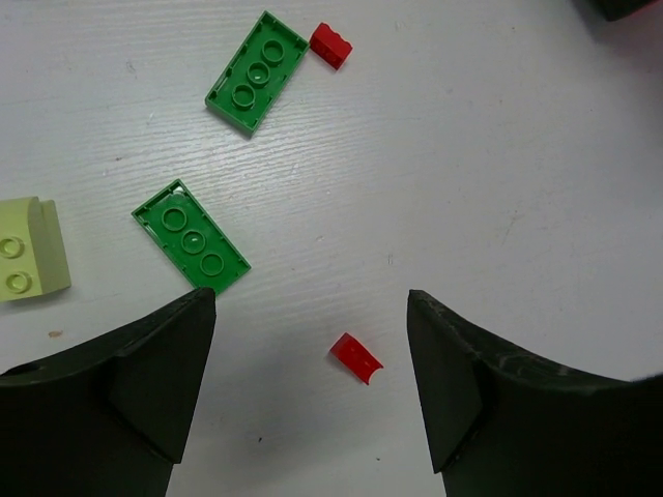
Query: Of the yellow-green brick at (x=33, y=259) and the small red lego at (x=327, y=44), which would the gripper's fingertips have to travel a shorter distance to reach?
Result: The yellow-green brick
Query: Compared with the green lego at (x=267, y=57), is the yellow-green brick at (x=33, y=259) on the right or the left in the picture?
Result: Left
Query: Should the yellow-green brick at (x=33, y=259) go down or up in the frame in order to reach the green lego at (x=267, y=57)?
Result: Up
